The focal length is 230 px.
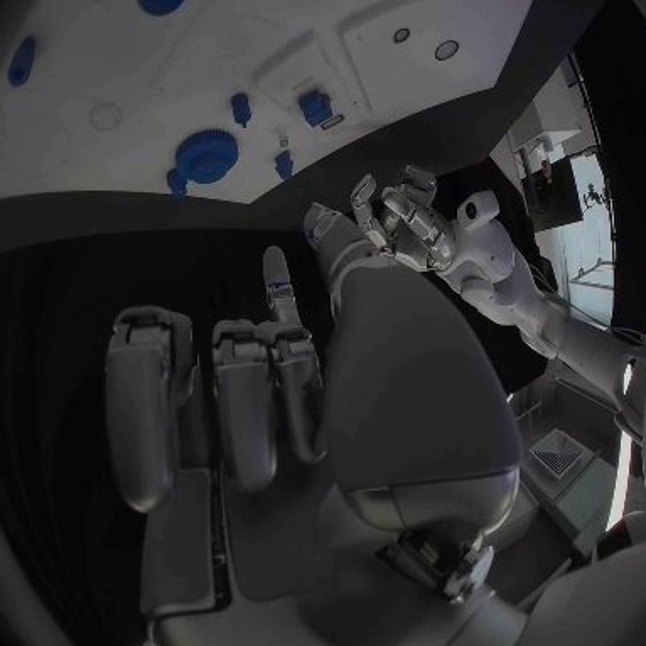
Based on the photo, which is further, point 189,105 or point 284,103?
point 284,103

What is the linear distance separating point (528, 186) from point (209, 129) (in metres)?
1.904

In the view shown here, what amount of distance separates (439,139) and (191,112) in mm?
380

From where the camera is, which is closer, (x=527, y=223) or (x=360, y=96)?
(x=360, y=96)

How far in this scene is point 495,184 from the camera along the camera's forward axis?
103.2 cm

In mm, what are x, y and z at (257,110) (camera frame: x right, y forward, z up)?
(-59, 155, 144)

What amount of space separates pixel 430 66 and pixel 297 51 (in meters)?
0.125

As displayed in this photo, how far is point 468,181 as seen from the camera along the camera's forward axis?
1.056 metres

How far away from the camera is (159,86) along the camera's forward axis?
8.6cm

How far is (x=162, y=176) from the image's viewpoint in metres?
0.178

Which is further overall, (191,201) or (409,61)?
(191,201)

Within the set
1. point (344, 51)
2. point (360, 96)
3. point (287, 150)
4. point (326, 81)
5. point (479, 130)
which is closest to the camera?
point (344, 51)

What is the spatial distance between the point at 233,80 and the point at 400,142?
0.913ft

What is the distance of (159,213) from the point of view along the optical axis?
0.826ft

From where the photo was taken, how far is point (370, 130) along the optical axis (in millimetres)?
244

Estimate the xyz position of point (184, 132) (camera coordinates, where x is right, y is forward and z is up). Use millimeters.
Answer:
(-117, 140, 122)

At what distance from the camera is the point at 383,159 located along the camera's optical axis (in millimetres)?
352

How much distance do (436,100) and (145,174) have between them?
1.064ft

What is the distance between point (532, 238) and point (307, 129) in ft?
5.233

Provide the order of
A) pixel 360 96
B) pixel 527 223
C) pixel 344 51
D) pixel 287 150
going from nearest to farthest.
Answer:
pixel 344 51, pixel 360 96, pixel 287 150, pixel 527 223

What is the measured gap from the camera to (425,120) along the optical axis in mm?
243

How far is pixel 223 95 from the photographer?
0.123 meters

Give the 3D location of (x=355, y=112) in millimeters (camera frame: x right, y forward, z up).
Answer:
(32, 194, 177)
